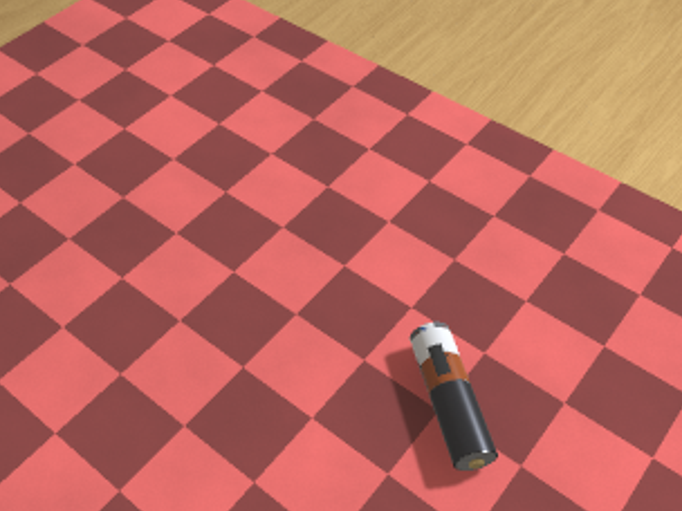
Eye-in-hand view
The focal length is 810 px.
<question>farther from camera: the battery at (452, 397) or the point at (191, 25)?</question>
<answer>Given the battery at (452, 397) and the point at (191, 25), the farther one from the lens is the point at (191, 25).</answer>
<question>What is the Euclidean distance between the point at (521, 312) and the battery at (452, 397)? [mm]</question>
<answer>A string stretched from the point at (521, 312) to the battery at (452, 397) would measure 59 mm.</answer>
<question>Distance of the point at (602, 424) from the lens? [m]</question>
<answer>The point at (602, 424) has a depth from the camera of 0.290 m.</answer>
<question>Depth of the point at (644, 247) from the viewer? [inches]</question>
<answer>Measured from the camera, the point at (644, 247) is 13.6 in away.</answer>
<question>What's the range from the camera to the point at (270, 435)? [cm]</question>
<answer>The point at (270, 435) appears at a camera distance of 27.2 cm.</answer>
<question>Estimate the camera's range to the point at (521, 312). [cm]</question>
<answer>From where the picture was taken, the point at (521, 312) is about 31.8 cm away.</answer>
